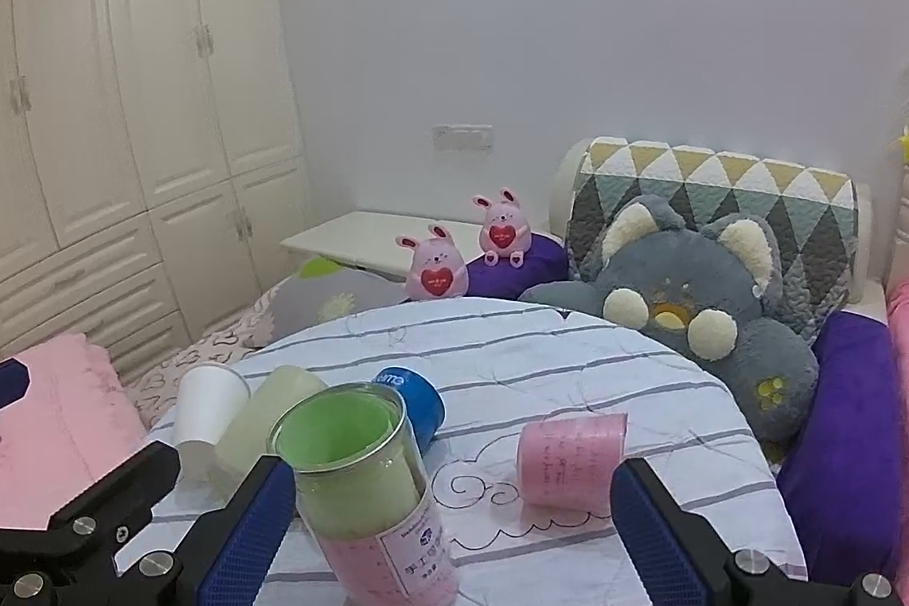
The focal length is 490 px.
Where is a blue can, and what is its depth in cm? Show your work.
Location: (426, 411)
Opposite edges: (391, 367), (436, 431)
Apparent span = sqrt((436 - 391)^2 + (431 - 367)^2) = 78 px
Physical span: about 5.9 cm
Depth = focal length * physical span / apparent span = 490 * 5.9 / 78 = 37.1 cm
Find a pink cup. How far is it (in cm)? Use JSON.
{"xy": [567, 461], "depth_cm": 28.7}
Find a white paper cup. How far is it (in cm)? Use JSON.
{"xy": [213, 393], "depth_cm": 38.0}
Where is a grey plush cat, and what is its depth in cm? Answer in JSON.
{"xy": [700, 292], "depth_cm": 81.4}
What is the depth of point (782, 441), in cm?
66.4
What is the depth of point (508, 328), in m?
0.525
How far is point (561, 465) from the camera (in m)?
0.288
